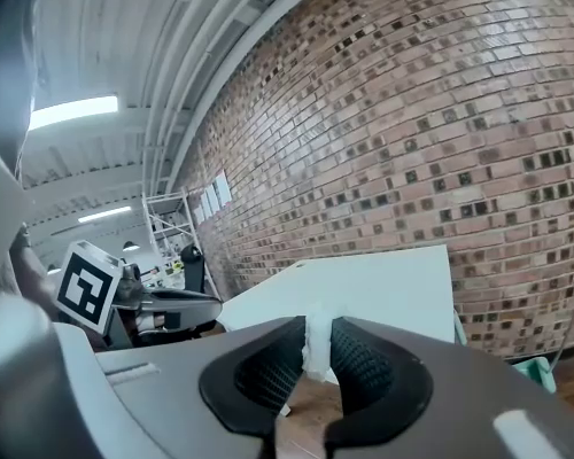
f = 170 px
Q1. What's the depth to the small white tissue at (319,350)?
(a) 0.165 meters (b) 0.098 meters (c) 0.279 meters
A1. (b) 0.098 meters

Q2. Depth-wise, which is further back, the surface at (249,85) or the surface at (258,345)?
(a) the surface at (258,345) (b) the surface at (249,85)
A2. (b) the surface at (249,85)

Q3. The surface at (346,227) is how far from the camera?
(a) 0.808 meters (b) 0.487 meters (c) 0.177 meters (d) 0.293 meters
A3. (a) 0.808 meters

